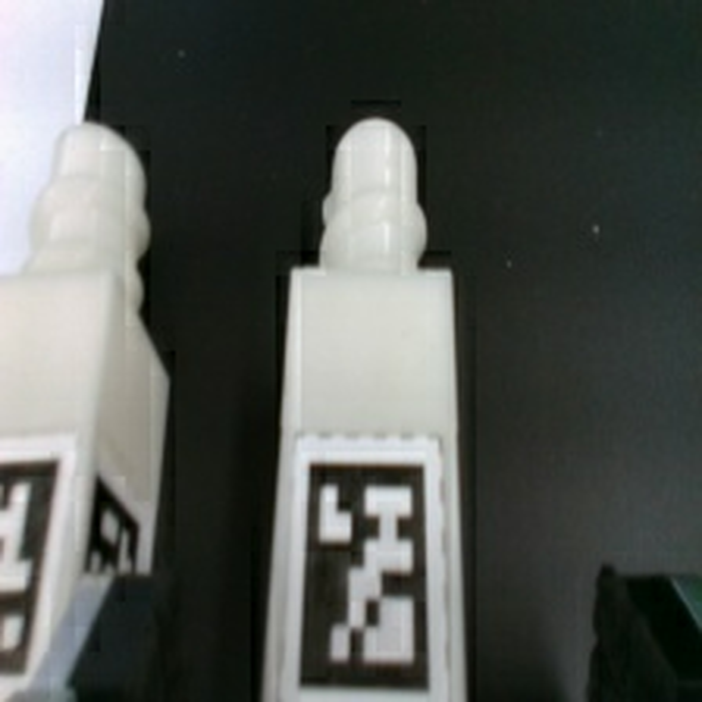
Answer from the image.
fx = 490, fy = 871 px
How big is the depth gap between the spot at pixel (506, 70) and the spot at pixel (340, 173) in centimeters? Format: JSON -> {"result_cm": 3.4}
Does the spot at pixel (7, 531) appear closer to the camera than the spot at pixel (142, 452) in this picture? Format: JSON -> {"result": true}
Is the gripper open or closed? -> The gripper is open, with its dark fingers apart at the lower left and lower right.
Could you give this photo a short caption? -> Two white pieces with rounded, ridged tips and black and white markers against a dark surface.
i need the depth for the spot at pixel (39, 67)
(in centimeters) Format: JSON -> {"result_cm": 15.0}
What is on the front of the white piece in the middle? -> A black and white square-patterned marker is on the front of it.
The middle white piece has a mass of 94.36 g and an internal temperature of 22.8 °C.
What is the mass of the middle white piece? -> The middle white piece has a mass of 94.36 g.
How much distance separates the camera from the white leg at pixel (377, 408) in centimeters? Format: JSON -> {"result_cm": 8.4}
